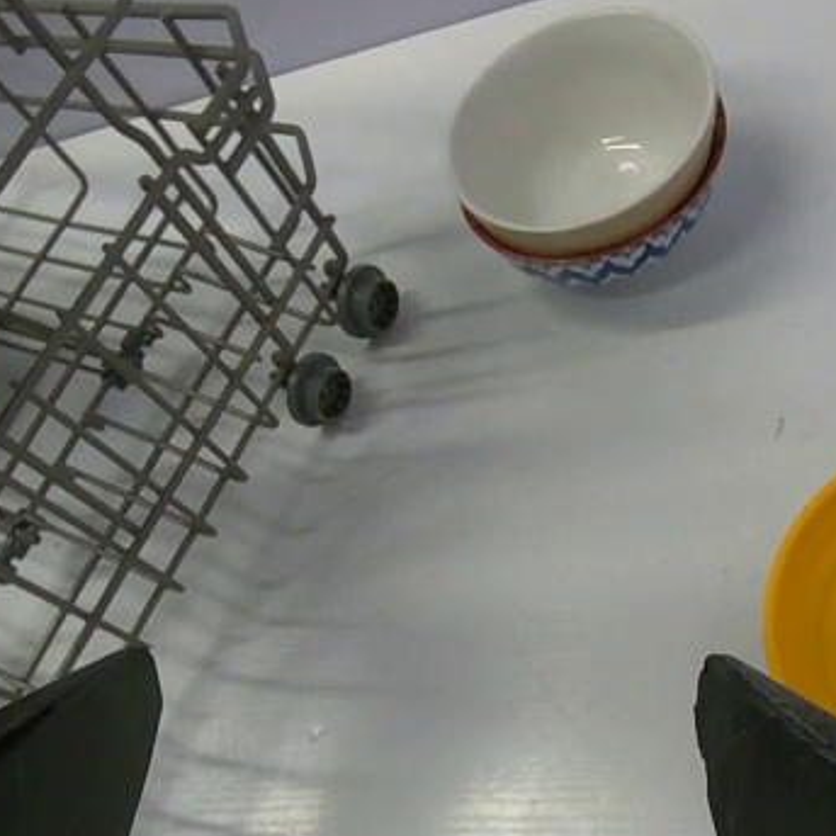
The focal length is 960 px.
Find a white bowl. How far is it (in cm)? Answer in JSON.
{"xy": [584, 132], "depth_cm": 44.2}
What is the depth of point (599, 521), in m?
0.404
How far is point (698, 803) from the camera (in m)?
0.348
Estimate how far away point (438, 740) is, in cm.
39.4
